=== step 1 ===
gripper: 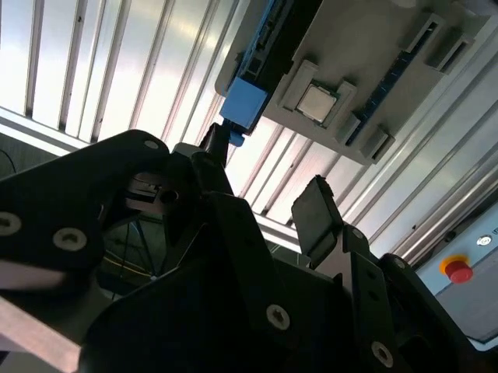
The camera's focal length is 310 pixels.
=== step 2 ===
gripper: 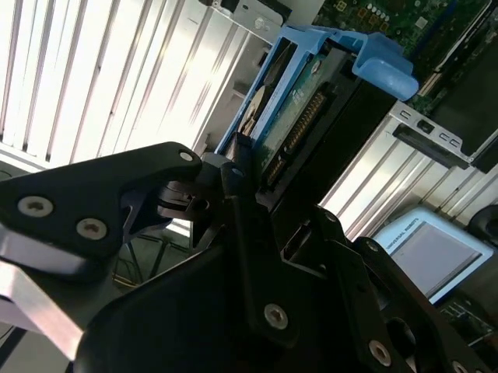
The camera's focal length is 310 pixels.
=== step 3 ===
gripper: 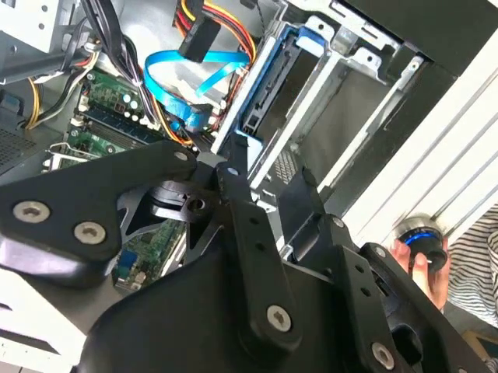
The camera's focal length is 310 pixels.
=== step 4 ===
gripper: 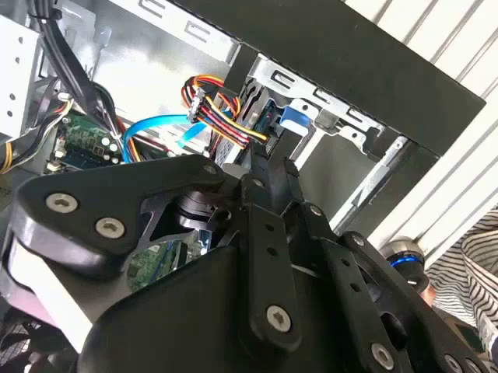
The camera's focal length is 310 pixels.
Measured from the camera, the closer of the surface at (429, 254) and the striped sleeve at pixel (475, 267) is the surface at (429, 254).
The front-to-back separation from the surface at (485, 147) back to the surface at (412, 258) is 7.1cm.
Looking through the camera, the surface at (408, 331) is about 8.9cm away.
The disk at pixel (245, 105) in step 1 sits 19.0cm from the camera.
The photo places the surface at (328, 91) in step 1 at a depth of 32.4cm.
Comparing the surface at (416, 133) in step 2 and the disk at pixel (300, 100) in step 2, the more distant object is the surface at (416, 133) in step 2.
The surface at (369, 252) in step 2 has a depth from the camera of 11.6cm.
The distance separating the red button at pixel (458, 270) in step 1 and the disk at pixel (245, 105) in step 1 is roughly 37.4cm.
